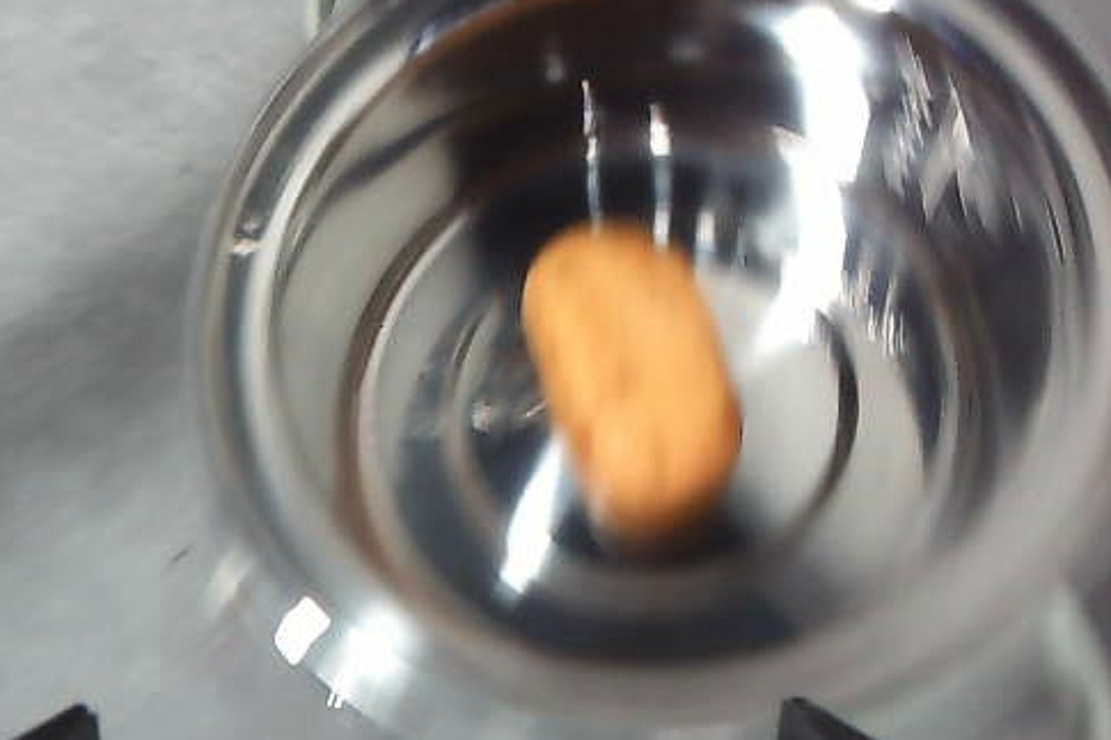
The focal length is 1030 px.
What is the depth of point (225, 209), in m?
0.285
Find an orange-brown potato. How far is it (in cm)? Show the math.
Location: (617, 319)
Opposite edges: (587, 226), (681, 528)
Apparent size = √((681 - 587)² + (528 - 226)²) = 316 px
Real size ≈ 9.5 cm
Distance from the camera = focal length · real size / apparent size = 1030 · 9.5 / 316 = 31.0 cm
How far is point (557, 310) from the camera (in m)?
0.301
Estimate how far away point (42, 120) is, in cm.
49.4
